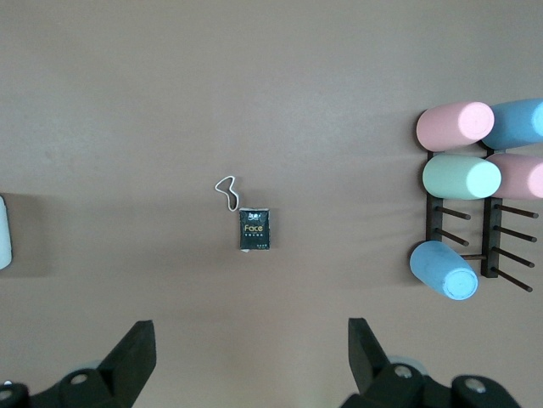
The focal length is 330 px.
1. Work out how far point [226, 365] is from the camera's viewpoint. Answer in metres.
About 0.640 metres from the camera.
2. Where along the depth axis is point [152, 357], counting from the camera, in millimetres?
It's roughly 145 millimetres from the lens.
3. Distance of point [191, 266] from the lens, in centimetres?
About 61.0 centimetres from the camera.
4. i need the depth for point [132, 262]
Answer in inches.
Approximately 24.1 inches.
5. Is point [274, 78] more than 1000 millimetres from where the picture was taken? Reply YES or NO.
NO
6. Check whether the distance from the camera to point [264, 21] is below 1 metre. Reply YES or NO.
YES
